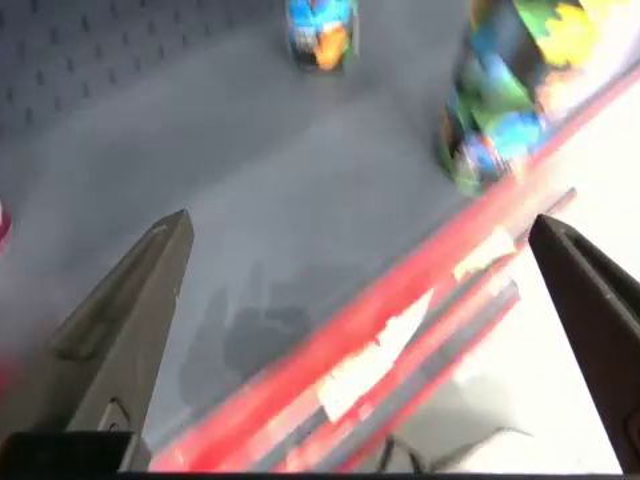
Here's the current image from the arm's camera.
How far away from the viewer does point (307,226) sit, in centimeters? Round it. Close to 32 centimeters.
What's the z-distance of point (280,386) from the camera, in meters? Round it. I'd estimate 0.26 meters.
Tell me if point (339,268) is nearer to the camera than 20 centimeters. No
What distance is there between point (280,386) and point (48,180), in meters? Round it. ~0.26 meters
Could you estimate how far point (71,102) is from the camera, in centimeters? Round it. Looks like 39 centimeters.
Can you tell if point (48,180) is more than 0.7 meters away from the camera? No
